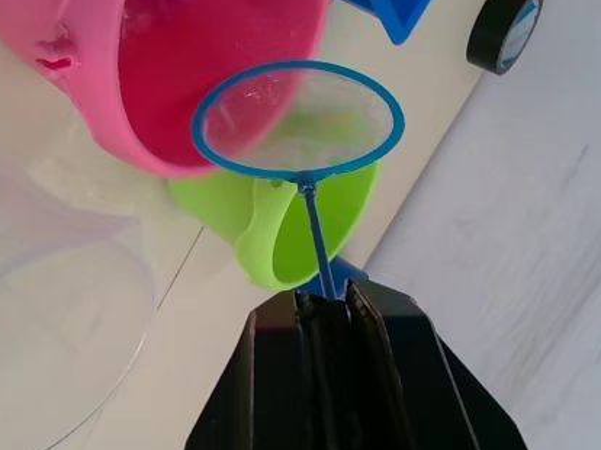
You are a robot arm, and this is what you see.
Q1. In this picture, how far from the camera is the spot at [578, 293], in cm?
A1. From the viewpoint of this photo, the spot at [578, 293] is 65.3 cm away.

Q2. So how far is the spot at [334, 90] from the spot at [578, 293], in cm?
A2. The spot at [334, 90] and the spot at [578, 293] sit about 55.1 cm from each other.

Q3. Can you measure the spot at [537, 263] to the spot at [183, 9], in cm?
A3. A string stretched from the spot at [537, 263] to the spot at [183, 9] would measure 56.6 cm.

